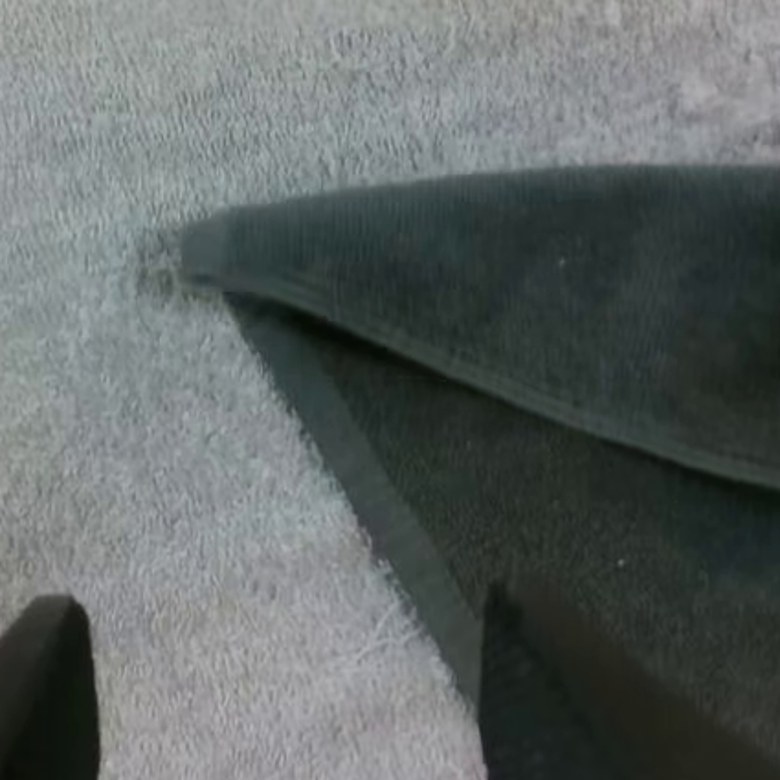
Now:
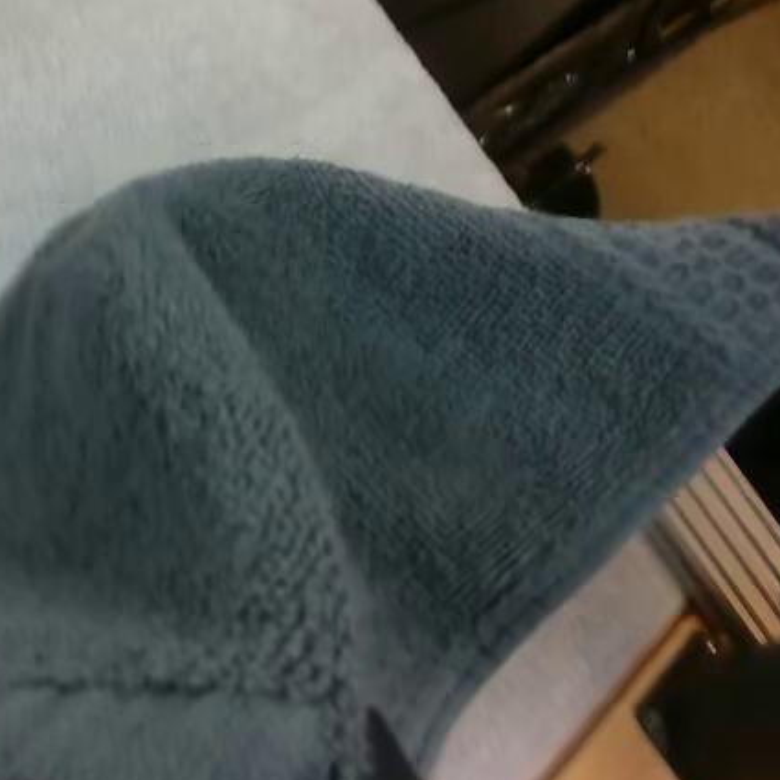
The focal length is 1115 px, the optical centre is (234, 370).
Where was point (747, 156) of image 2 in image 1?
out of view
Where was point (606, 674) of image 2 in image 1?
out of view
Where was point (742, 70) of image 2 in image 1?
out of view
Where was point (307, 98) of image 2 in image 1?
out of view
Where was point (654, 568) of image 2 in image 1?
out of view
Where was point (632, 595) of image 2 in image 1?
out of view
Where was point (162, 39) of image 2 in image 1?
out of view
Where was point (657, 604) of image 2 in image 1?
out of view
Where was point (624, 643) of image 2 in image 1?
out of view
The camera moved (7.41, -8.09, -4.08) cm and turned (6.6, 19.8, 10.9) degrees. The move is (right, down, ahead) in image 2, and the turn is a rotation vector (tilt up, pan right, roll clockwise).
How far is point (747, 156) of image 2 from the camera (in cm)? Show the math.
Match in image 1: out of view, so can't triangulate
Depth ≈ 141.8 cm
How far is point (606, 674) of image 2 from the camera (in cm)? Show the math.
Match in image 1: out of view, so can't triangulate
Depth ≈ 46.2 cm
